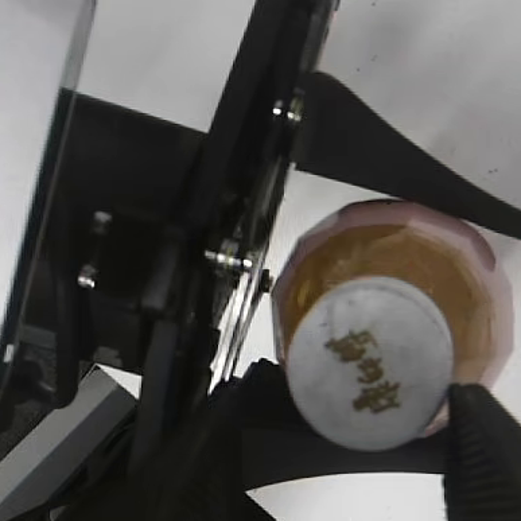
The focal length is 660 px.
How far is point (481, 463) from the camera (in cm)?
9.4
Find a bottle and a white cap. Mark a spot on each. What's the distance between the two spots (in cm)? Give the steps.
Bottle: at (393, 292), depth ~ 10.7 cm
White cap: at (369, 353), depth ~ 10.7 cm
Offset in the image plane ~ 1.1 cm
Depth offset = 10.7 - 10.7 = 0.0 cm
Straight-line distance = sqrt(offset in the image plane**2 + depth offset**2) = sqrt(1.1**2 + 0.0**2) = 1.1 cm
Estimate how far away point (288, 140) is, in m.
0.159
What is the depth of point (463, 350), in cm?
14.3
